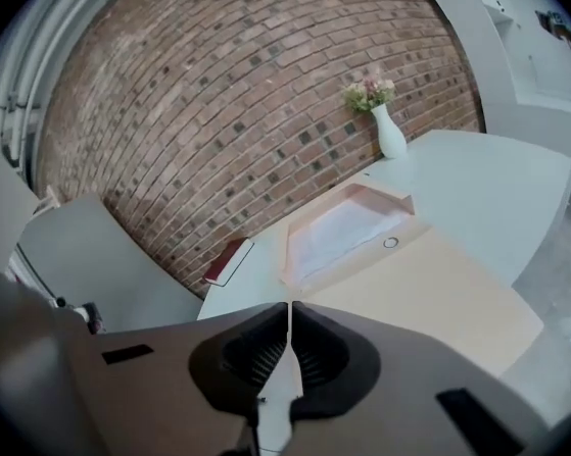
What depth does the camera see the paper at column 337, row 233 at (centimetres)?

41.1 centimetres

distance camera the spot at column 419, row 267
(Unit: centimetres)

20.9 centimetres

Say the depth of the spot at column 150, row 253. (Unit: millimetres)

802 millimetres

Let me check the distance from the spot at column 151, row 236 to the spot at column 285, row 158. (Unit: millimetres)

861 millimetres

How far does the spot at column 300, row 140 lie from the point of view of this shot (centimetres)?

57.4 centimetres

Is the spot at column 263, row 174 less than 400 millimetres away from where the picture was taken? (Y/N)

N

